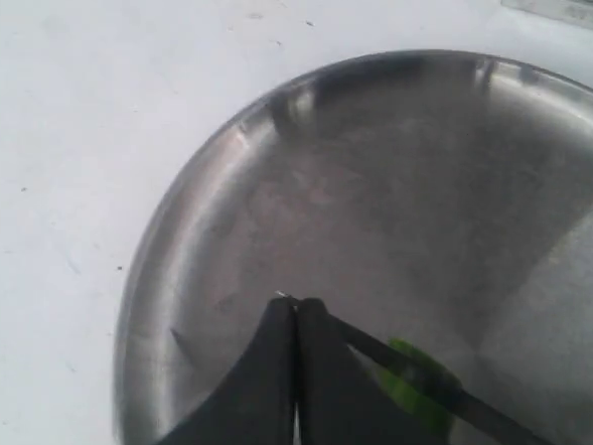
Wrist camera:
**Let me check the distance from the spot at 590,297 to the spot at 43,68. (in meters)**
0.260 meters.

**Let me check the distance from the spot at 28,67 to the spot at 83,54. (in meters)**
0.025 meters.

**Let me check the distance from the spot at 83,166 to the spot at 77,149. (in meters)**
0.009 meters.

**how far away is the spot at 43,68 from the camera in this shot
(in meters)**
0.231 meters.

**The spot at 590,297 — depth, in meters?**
0.205 meters.

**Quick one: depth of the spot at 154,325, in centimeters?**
18.5 centimeters.

